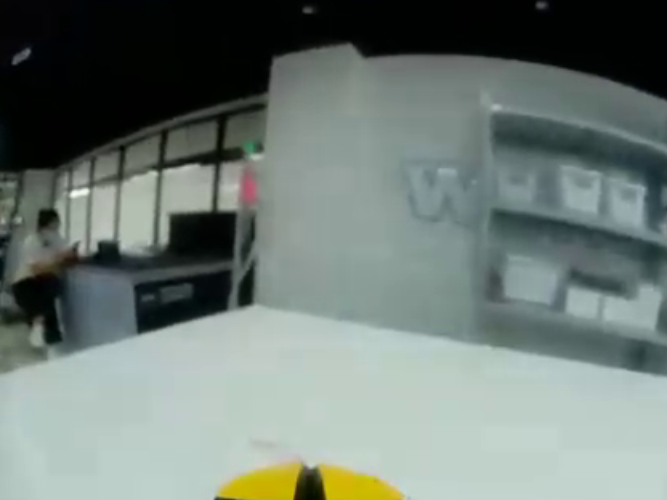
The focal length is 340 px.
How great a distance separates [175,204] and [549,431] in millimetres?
4137

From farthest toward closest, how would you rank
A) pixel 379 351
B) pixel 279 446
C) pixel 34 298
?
1. pixel 34 298
2. pixel 379 351
3. pixel 279 446

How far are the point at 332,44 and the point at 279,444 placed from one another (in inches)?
119.85

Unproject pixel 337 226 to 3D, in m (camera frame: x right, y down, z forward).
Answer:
(0.033, -0.179, 2.604)

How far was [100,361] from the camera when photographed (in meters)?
0.45

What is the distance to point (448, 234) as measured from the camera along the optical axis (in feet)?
7.89

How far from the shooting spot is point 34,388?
30.8cm

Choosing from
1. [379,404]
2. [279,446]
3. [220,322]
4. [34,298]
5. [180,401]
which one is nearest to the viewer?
[279,446]

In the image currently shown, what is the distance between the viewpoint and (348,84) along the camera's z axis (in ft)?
8.36

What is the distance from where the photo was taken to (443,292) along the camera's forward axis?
7.887 ft

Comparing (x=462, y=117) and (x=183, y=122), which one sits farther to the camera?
(x=183, y=122)

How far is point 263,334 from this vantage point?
72.6 centimetres

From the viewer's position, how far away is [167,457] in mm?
255

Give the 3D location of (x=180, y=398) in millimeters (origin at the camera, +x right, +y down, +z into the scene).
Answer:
(-203, 193, 385)

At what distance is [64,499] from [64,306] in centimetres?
263.8

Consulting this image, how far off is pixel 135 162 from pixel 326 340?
4.43 metres

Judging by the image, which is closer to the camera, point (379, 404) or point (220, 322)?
point (379, 404)

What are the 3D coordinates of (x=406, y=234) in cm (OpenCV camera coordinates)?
(54.4, -12.2, 250.2)

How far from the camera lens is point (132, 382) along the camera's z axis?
0.40 m

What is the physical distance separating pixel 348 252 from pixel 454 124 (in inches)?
52.90

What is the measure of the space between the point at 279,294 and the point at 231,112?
2.25 meters

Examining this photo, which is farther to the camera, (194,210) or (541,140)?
(194,210)

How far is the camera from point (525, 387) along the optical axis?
0.52 meters
